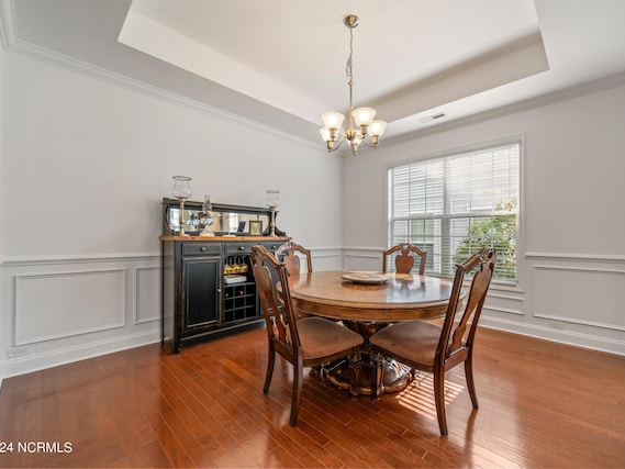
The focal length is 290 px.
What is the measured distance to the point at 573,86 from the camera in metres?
2.92

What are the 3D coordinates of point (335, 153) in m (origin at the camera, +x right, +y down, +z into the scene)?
(0.42, -1.44, 5.21)

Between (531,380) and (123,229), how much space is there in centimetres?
387

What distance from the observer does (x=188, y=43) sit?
280 cm

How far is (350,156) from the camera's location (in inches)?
206

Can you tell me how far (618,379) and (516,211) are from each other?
1.85m

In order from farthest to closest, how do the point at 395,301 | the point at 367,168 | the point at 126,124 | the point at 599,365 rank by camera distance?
the point at 367,168 → the point at 126,124 → the point at 599,365 → the point at 395,301

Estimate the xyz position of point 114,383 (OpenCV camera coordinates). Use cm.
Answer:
(-150, 114, 231)

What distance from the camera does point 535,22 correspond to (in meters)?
2.41

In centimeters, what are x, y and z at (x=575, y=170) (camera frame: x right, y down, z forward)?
(277, -67, 298)

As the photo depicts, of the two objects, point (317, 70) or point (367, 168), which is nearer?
point (317, 70)

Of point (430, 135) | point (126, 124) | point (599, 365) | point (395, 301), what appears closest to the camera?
point (395, 301)

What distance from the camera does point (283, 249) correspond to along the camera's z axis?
10.1 feet

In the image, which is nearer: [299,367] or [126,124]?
[299,367]

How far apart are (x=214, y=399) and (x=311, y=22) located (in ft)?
10.1

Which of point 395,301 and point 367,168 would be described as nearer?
point 395,301

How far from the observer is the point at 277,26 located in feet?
8.49

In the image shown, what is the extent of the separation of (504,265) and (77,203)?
15.1 feet

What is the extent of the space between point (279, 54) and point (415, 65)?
1.44 m

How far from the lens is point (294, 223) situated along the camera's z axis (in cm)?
455

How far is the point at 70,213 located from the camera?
274 centimetres

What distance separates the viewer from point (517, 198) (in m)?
3.39

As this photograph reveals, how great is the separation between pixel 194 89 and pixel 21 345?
9.06 ft
